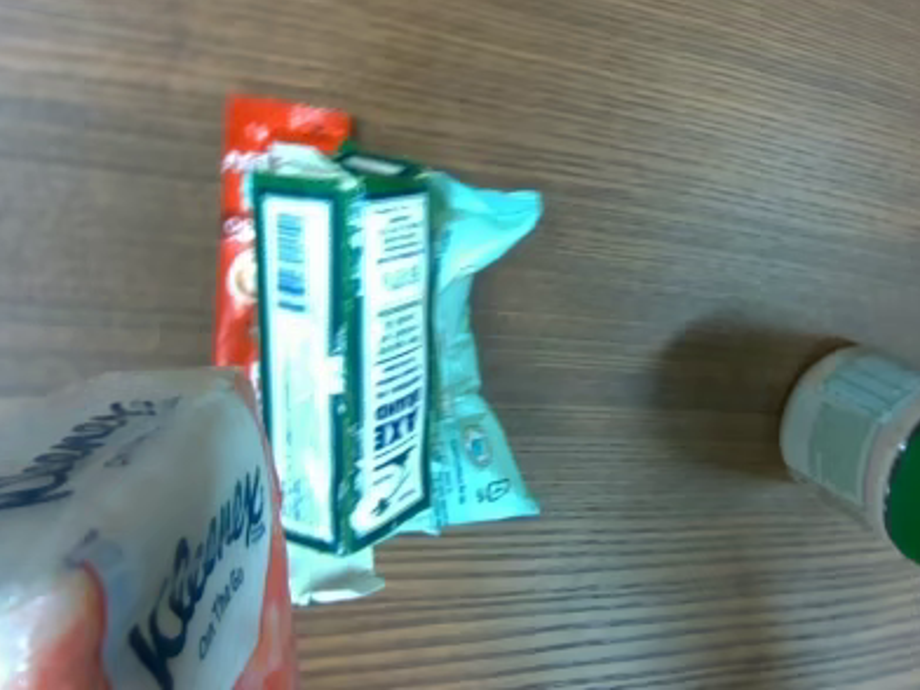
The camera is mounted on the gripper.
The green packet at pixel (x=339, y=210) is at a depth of 6.6 in.
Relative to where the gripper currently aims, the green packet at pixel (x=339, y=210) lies 1.7 in to the left and 0.4 in up.
